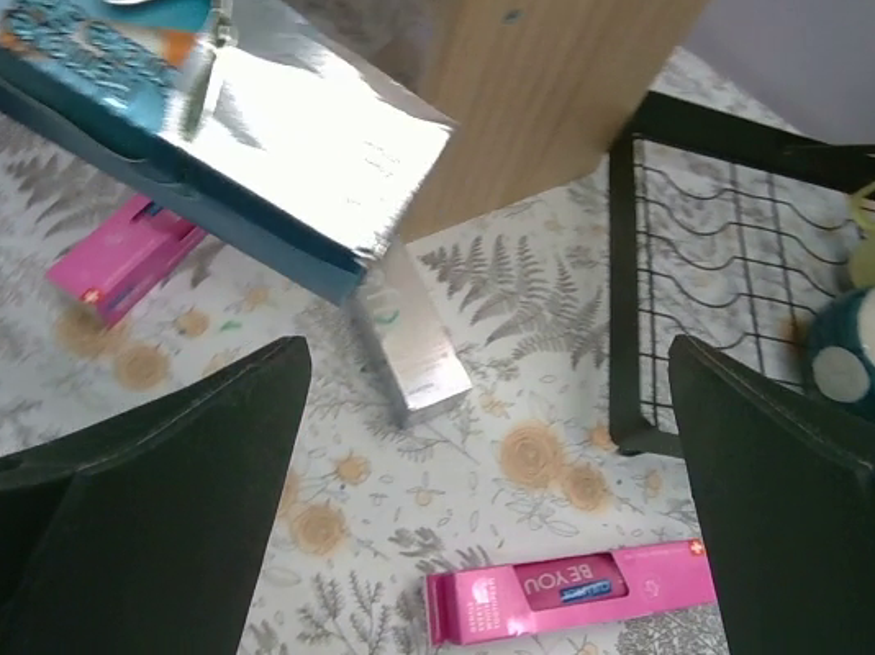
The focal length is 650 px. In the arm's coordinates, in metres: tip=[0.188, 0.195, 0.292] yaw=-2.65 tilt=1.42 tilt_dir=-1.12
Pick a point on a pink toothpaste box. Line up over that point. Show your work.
Pink toothpaste box: pixel (572, 595)
Where the gripper would land: (376, 536)
Gap right in the image ≈ 0.111 m
Gap up in the image ≈ -0.031 m
Image right, in the arm's axes = (cos(yaw), sin(yaw)) = (cos(-2.65), sin(-2.65)) = (-0.882, -0.472)
Image up, in the arm's axes = (-sin(yaw), cos(yaw)) = (0.472, -0.882)
Move = gap right * image right + gap up * image up = 0.111 * (-0.882, -0.472) + (-0.031) * (0.472, -0.882) = (-0.113, -0.025) m
Goal = tip + move = (0.188, 0.195) + (-0.113, -0.025) = (0.075, 0.170) m
Distance to move = sqrt((-0.113)^2 + (-0.025)^2) = 0.116 m
Lined up before the move (within 0.02 m)? 0.116 >= 0.02, so no
